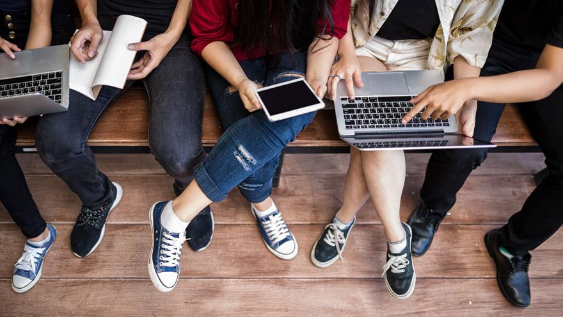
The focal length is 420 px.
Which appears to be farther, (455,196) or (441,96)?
(455,196)

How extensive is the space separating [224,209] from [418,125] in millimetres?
766

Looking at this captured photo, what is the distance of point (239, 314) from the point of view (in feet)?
4.40

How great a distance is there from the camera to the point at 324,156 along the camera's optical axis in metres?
1.74

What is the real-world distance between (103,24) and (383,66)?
2.93 ft

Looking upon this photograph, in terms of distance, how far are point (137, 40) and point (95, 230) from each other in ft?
2.22

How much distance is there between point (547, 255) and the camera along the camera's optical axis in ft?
4.90

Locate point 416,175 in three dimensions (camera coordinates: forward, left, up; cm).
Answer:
(168, -54, -7)

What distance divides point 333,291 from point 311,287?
7 cm

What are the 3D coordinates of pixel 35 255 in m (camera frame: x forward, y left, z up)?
(1.38, 0.81, -0.32)

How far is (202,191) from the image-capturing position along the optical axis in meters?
1.15

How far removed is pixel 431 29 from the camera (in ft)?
4.17

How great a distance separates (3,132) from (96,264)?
1.69 ft

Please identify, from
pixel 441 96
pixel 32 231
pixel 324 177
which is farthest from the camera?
pixel 324 177

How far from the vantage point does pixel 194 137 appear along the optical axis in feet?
3.88

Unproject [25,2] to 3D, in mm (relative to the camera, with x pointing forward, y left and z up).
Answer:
(1265, 770, 470)

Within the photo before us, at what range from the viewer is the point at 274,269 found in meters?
1.43

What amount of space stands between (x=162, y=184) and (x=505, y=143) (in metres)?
1.20

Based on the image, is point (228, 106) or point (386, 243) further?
point (386, 243)

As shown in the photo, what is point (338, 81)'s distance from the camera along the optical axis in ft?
4.03

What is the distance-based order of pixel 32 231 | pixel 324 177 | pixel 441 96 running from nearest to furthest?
pixel 441 96, pixel 32 231, pixel 324 177

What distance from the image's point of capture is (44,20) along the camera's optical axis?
1.25m

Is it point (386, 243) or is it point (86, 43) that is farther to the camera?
point (386, 243)
